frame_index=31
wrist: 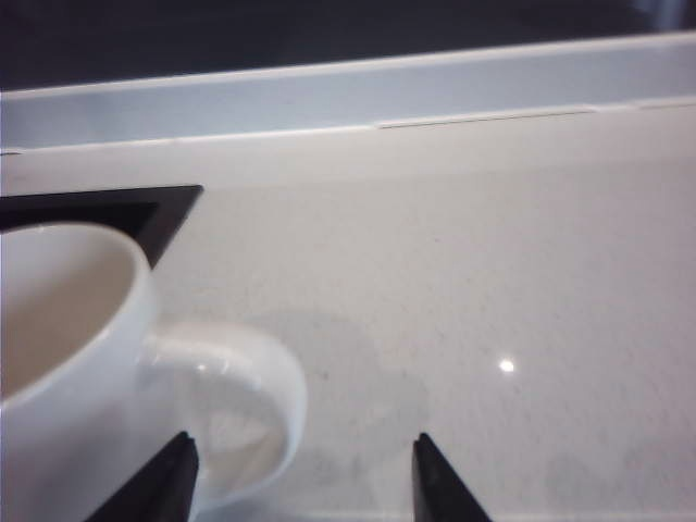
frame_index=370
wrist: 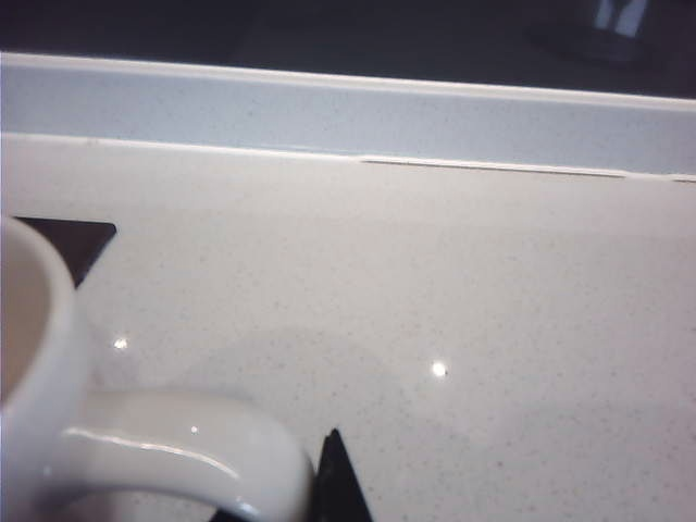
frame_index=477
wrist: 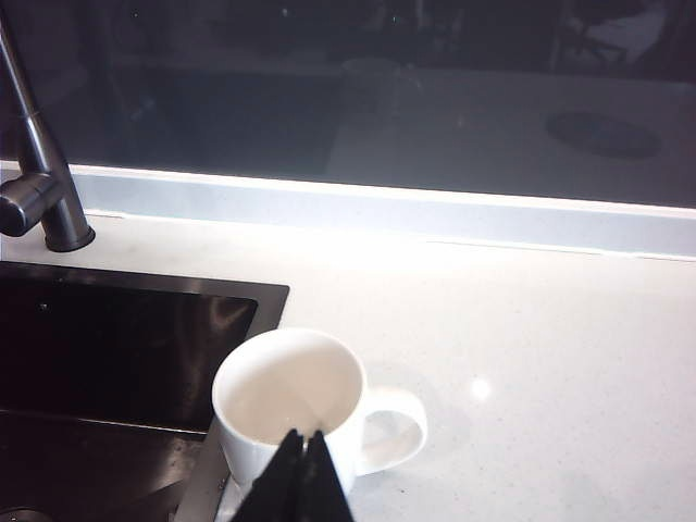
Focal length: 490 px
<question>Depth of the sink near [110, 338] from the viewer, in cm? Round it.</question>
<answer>43</answer>
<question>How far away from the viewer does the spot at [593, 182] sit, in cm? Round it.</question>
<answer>53</answer>
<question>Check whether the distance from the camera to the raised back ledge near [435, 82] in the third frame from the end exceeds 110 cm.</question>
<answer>No</answer>
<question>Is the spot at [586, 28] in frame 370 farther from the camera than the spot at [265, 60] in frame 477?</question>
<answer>No</answer>
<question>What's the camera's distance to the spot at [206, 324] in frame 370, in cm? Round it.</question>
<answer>22</answer>
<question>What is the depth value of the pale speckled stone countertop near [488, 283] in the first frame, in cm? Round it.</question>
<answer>26</answer>
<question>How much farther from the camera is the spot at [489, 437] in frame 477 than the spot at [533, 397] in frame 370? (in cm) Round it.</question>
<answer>16</answer>
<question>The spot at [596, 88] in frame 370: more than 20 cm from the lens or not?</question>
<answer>Yes</answer>
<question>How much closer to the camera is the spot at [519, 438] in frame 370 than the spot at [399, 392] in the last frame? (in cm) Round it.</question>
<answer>11</answer>
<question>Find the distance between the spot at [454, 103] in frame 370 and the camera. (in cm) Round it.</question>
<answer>34</answer>
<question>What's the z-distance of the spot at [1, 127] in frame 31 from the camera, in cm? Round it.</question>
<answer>48</answer>
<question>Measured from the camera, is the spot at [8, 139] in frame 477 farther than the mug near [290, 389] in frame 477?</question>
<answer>Yes</answer>
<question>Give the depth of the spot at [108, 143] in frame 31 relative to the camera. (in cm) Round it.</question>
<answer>48</answer>
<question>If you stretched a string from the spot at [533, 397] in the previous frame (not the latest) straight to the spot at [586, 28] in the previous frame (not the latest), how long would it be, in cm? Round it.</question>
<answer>26</answer>
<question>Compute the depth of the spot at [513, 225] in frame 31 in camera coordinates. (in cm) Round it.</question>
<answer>31</answer>
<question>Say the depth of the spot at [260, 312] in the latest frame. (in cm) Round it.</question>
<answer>45</answer>
